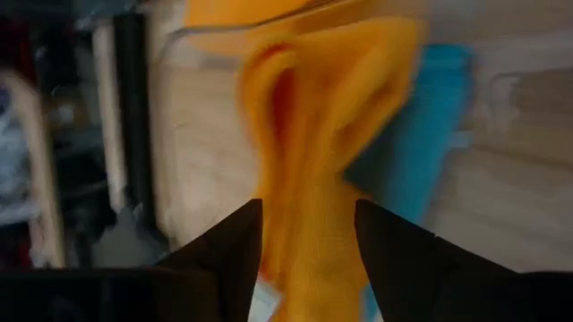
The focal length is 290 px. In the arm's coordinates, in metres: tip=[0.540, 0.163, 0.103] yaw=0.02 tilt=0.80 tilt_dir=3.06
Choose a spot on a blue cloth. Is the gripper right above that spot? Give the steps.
Blue cloth: at (421, 134)
Where the gripper would land: (325, 209)
Offset right in the picture: about 0.004 m
Offset up in the picture: about 0.021 m
Picture right, in the arm's axes = (cos(yaw), sin(yaw)) = (cos(0.02), sin(0.02)) = (1.000, 0.020)
Picture up, in the arm's axes = (-sin(yaw), cos(yaw)) = (-0.020, 1.000)
Move = offset right * picture right + offset up * picture up = 0.004 * (1.000, 0.020) + 0.021 * (-0.020, 1.000) = (0.004, 0.021) m
Target = tip + move = (0.540, 0.163) + (0.004, 0.021) = (0.544, 0.184) m
Length of the move = sqrt(0.004^2 + 0.021^2) = 0.021 m
Lined up (within 0.02 m)? 0.021 >= 0.02, so no
